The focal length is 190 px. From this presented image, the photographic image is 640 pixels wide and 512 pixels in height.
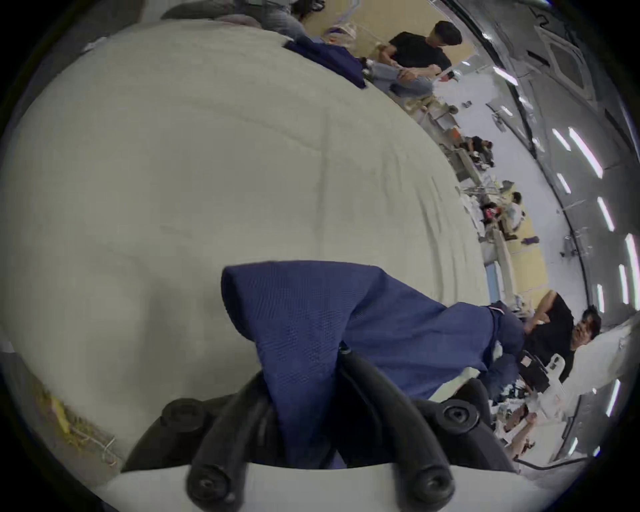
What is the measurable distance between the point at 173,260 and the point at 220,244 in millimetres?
48

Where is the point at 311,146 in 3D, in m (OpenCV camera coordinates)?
(-0.013, -0.172, 0.264)

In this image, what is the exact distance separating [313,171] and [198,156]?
15.4cm

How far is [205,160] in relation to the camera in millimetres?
172

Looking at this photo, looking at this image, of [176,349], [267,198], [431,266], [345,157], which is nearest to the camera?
[176,349]

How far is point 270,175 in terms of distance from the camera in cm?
21.2

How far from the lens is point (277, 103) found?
10.12 inches

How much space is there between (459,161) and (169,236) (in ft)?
15.571

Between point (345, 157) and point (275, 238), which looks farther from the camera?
point (345, 157)

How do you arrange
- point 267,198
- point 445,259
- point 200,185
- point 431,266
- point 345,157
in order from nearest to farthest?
point 200,185
point 267,198
point 345,157
point 431,266
point 445,259

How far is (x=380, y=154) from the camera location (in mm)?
375

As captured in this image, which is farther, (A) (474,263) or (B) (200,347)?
(A) (474,263)

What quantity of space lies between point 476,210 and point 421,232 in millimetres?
1041

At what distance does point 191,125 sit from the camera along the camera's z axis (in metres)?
0.169

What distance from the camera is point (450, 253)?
440 mm

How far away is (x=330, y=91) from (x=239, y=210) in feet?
1.486

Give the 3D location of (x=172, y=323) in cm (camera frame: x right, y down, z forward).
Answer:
(-12.7, 5.8, 12.3)

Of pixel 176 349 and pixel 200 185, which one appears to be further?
pixel 200 185

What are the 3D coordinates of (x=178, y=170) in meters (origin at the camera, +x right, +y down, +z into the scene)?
(-0.152, -0.093, 0.153)

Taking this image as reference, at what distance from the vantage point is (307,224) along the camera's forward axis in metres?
0.220

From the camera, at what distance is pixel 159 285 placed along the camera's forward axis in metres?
0.125

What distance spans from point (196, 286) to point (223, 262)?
0.034 meters

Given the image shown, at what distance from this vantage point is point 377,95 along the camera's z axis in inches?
24.55
